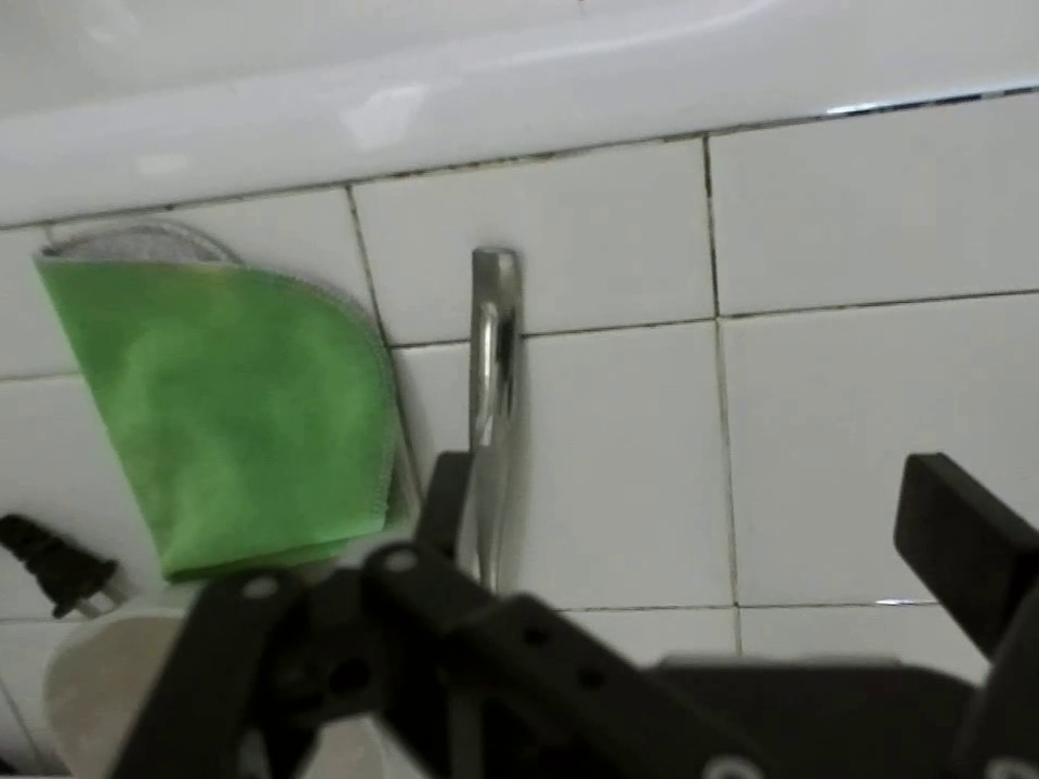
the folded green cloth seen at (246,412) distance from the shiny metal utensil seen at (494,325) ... 9 centimeters
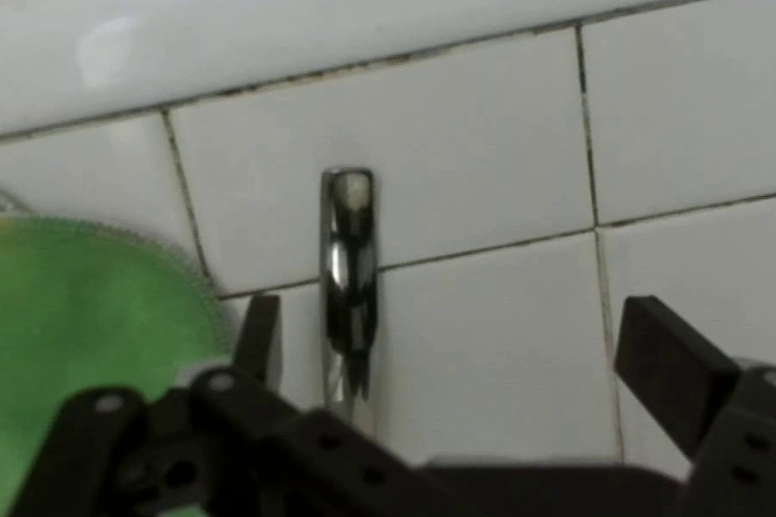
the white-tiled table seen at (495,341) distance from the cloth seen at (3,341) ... 14 centimeters
